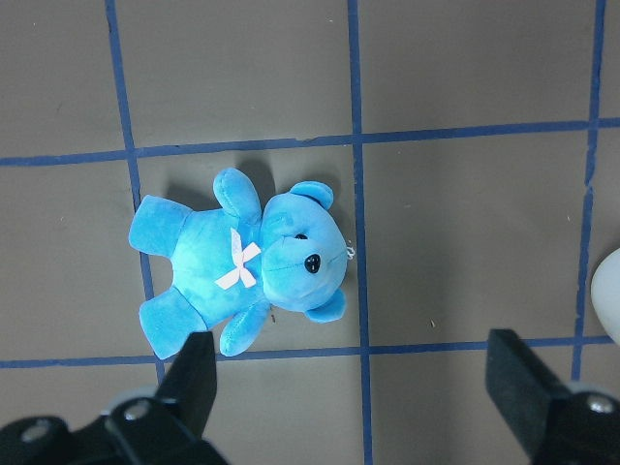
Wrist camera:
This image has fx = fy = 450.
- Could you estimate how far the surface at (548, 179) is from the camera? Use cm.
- 46.2 centimeters
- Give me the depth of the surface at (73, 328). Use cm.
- 49.4 centimeters
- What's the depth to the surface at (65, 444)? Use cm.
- 9.8 centimeters
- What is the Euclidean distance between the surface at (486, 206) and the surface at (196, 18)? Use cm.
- 35.0 centimeters
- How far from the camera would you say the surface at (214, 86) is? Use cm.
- 45.2 centimeters
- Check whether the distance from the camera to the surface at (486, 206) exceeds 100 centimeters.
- No
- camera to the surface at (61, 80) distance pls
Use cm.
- 45.5 centimeters
